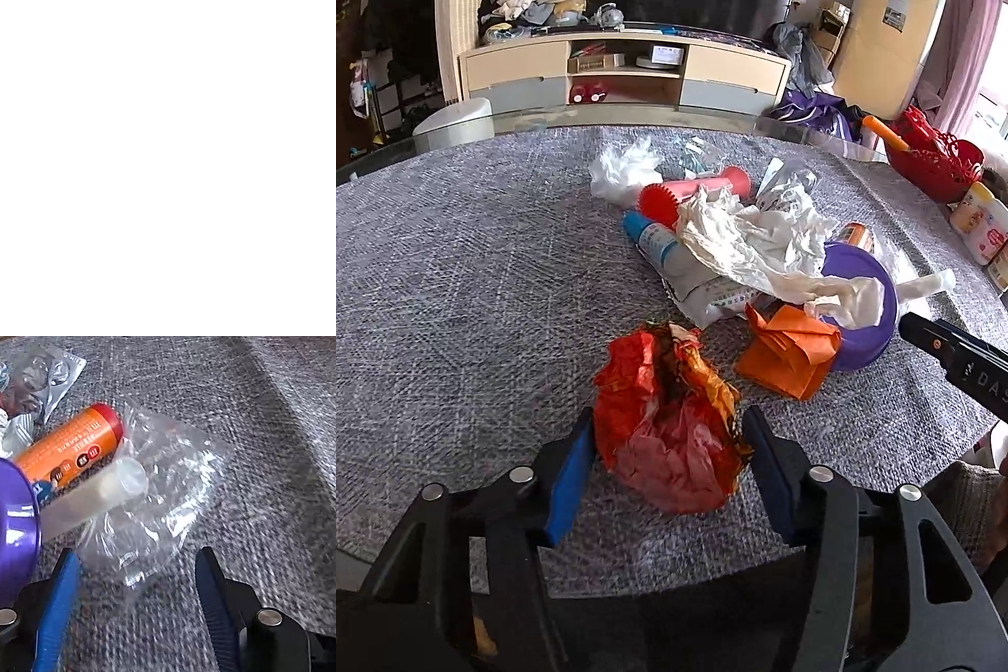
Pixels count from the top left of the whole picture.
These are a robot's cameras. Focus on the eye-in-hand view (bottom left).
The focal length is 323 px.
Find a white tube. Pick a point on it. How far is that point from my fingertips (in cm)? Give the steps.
Where the fingertips would meet: pixel (136, 567), depth ≈ 12.9 cm
White tube: pixel (93, 495), depth ≈ 10.7 cm
Ahead = object depth - fingertip depth = 10.7 - 12.9 = -2.2 cm
Right of the fingertips ≈ -1.4 cm
Down from the fingertips ≈ -3.1 cm
Straight-line distance = √(ahead² + right² + down²) = √((-2.2)² + (-1.4)² + (-3.1)²) = 4.1 cm
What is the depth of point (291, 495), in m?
0.142
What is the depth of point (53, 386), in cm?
22.0
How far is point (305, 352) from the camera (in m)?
0.225
